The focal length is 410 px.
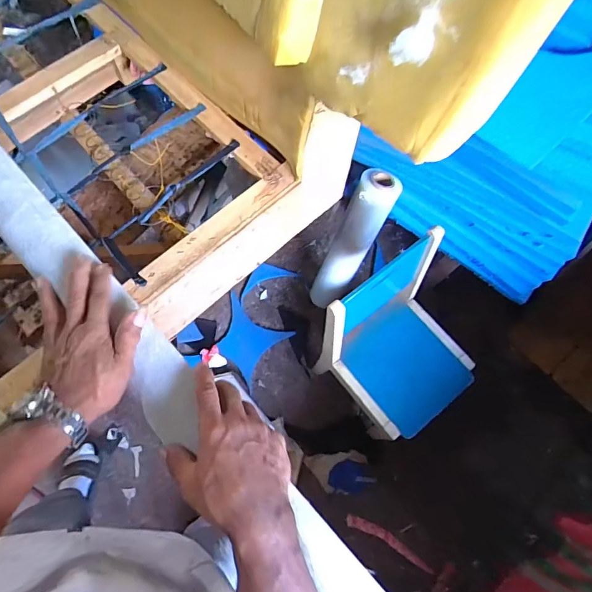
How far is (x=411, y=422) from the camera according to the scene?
1101 mm

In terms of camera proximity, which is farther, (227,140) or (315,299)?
(315,299)

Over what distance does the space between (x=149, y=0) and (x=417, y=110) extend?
60.6 cm

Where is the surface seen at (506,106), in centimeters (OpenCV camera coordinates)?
(39.0, -35.4, 77.0)

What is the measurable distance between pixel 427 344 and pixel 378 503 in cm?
49.2

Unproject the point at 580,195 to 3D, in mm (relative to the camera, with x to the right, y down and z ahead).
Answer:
(530, -190, 790)

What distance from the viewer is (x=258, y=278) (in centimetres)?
139.0

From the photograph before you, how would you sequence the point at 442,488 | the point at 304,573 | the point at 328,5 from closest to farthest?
1. the point at 304,573
2. the point at 328,5
3. the point at 442,488

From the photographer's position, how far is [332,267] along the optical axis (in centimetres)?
122.1

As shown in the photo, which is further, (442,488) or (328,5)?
(442,488)

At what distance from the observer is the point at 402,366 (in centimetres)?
111.5

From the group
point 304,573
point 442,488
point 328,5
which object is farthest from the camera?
point 442,488

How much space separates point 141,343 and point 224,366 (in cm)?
86.3

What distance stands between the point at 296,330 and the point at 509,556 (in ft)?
2.609

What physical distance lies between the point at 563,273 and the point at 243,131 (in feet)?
4.134

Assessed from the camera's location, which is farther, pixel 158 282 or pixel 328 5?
pixel 158 282

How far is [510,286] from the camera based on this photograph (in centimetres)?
106.1

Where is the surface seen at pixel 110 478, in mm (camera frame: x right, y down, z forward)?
(-533, 521, 1152)

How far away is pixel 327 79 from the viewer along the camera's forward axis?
0.527 meters

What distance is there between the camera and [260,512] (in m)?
0.340

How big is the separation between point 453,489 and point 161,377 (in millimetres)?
1073

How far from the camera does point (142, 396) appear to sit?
423 millimetres

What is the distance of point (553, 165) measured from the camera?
745mm
